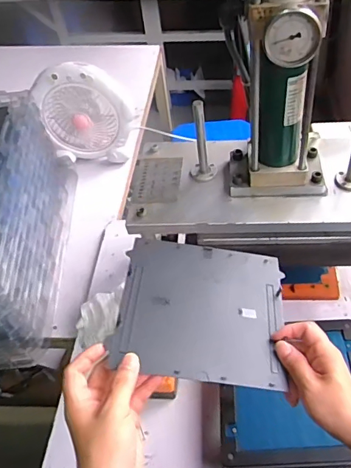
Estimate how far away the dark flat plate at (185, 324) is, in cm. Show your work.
Opposite edges: (105, 346), (284, 371)
True size ≈ 20.9 cm
Size in the image = √((284 - 105)² + (371 - 346)²) = 181 px
Focal length ≈ 440 px
Depth = focal length × true size / size in the image = 440 × 20.9 / 181 = 50.8 cm
